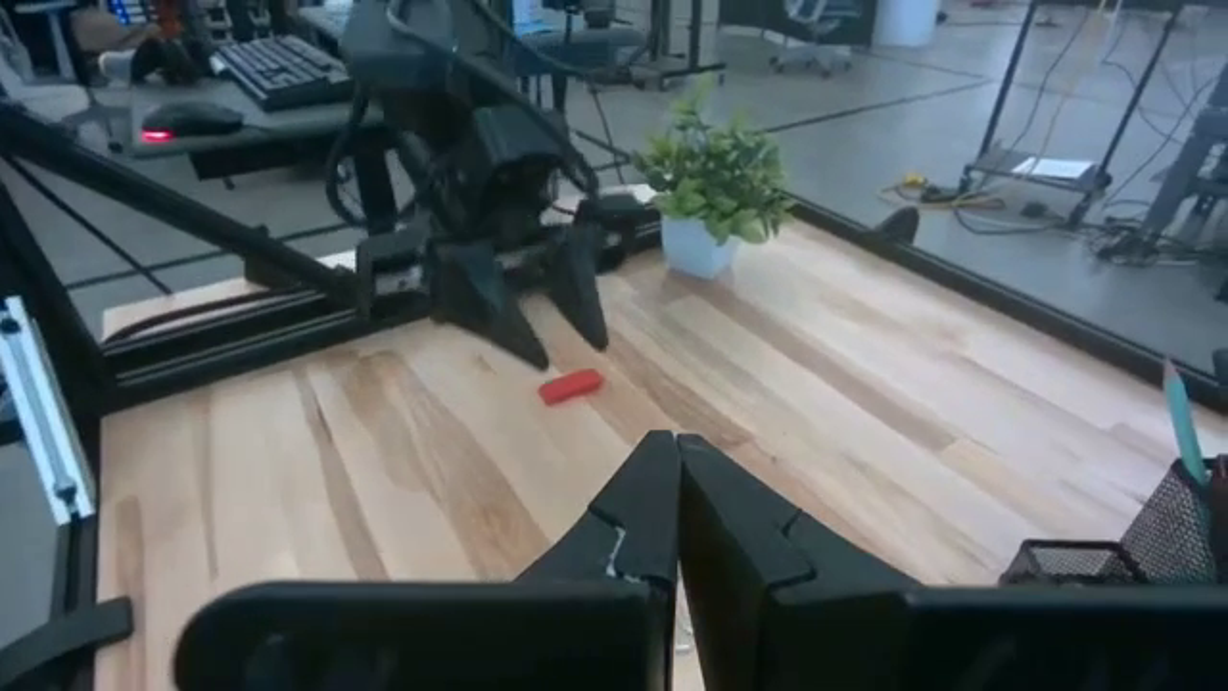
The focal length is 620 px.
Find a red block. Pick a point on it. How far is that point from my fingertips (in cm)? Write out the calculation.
Where the fingertips would meet: at (676, 455), depth ≈ 10.9 cm
Red block: at (572, 386), depth ≈ 49.8 cm
Ahead = object depth - fingertip depth = 49.8 - 10.9 = 38.9 cm
Right of the fingertips ≈ -4.5 cm
Down from the fingertips ≈ 1.1 cm
Total distance = √(ahead² + right² + down²) = √(38.9² + (-4.5)² + 1.1²) = 39.2 cm
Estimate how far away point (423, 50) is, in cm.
34.0
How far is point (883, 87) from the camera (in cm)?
465.1
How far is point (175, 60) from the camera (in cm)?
106.3
